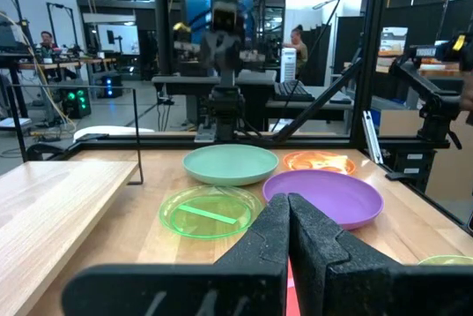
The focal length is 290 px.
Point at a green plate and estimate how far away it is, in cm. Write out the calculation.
Position in the image: (229, 164)
Opposite edges: (183, 165), (277, 165)
Size in pixels = 277 - 183 = 94 px
Actual size ~ 18.9 cm
Depth = focal length * actual size / size in pixels = 290 * 18.9 / 94 = 58.3 cm
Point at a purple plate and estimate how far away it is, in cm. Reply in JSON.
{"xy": [349, 200], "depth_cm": 49.0}
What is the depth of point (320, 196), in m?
0.503
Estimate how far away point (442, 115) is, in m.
0.779
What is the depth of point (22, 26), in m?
3.714
